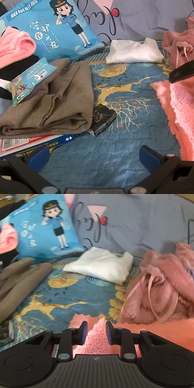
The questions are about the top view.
- For this image, determine the depth of the folded brown garment near [52, 103]. (in inches) Just the number.
= 12.4
- Judging from the image, how far is the folded brown garment near [52, 103] from the point at [105, 129] (inches)? Just the number.
= 5.0
- The blue patterned bedspread near [121, 99] from the point at [82, 24], distance (inches)? Just the number.
= 16.8
- Checking: how far is the blue patterned bedspread near [121, 99] from my camera right now (inches)? Just the number.
= 14.1
- Let me check the distance from the point at [44, 32] to the point at [58, 161]. (in inches) Just the number.
= 19.0
- What depth would a depth sensor at the camera report for the point at [19, 138] (inches)? Just the number.
= 10.8
- Give the depth of the point at [44, 32] relative to the camera. (in inches) Just the number.
= 20.9
